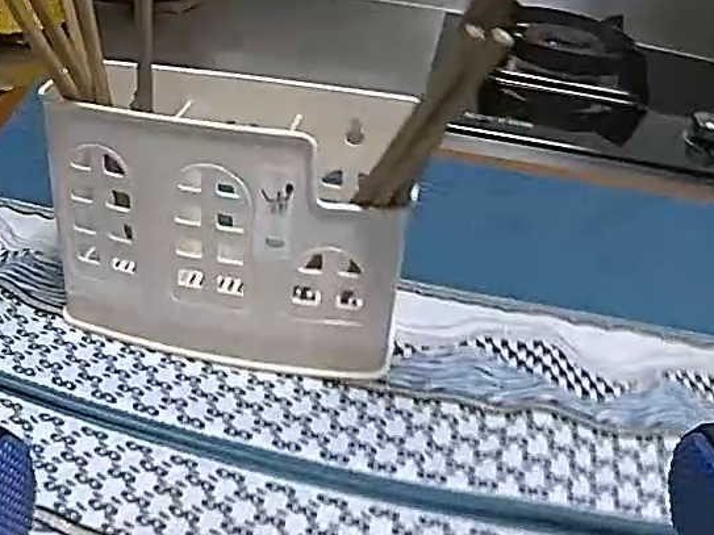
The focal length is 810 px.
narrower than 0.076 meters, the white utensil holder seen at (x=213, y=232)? No.
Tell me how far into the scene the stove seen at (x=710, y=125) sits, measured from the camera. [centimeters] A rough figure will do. 81 centimeters.
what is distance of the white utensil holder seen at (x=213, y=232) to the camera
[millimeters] 400 millimeters.
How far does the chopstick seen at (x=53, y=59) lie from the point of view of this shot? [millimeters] 371 millimeters.
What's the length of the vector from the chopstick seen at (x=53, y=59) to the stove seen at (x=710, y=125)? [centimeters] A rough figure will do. 70 centimeters.
